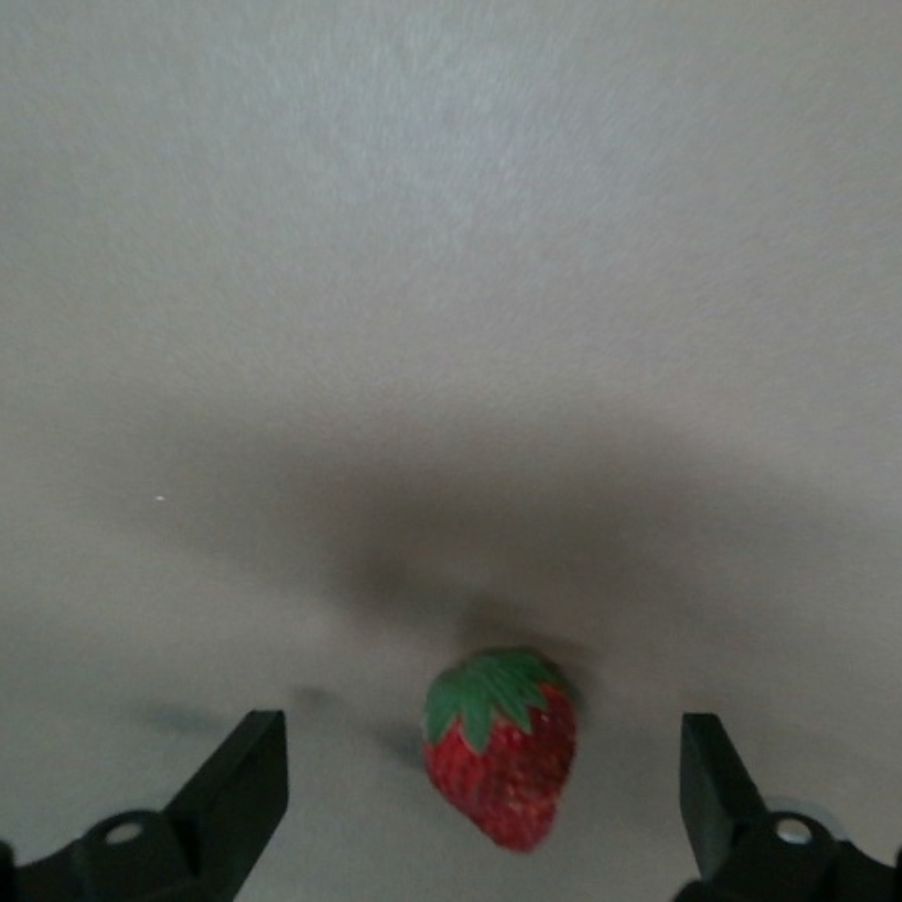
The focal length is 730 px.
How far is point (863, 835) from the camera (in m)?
0.18
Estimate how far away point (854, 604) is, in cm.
16.4
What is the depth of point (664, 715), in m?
0.17
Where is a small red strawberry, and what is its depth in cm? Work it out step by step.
Pixel: (497, 709)
Edge pixels: (500, 649), (500, 844)
Size in pixels = 844 − 649 = 195 px
Physical size ≈ 3.9 cm
Distance from the camera = focal length × physical size / size in pixels = 730 × 3.9 / 195 = 14.6 cm
